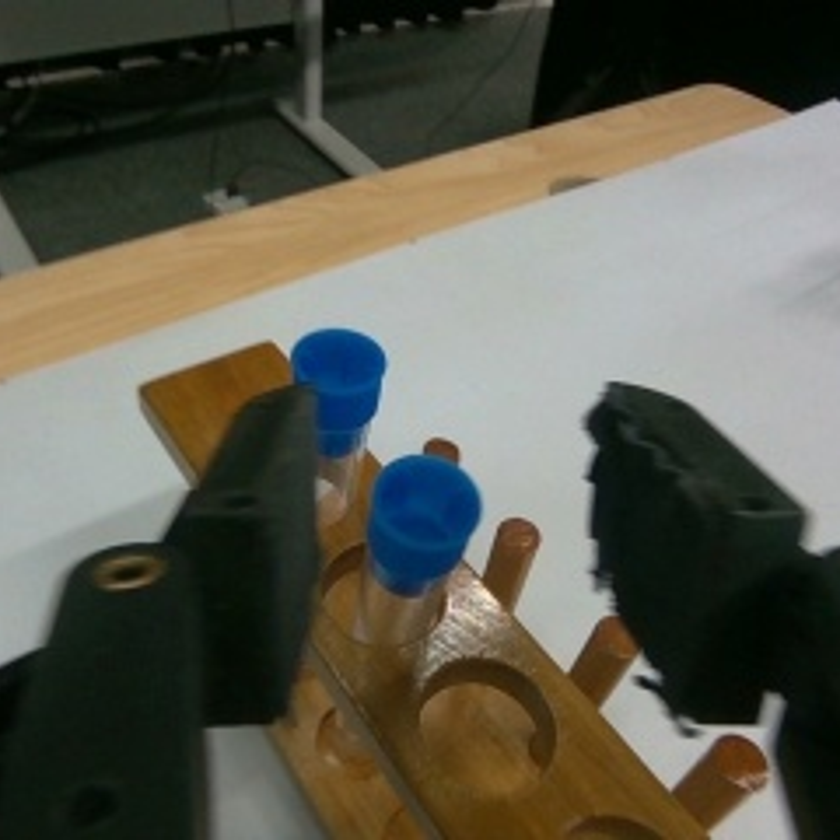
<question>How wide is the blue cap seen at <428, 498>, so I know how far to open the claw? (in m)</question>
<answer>0.015 m</answer>
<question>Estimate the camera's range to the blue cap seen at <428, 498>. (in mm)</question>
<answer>112 mm</answer>
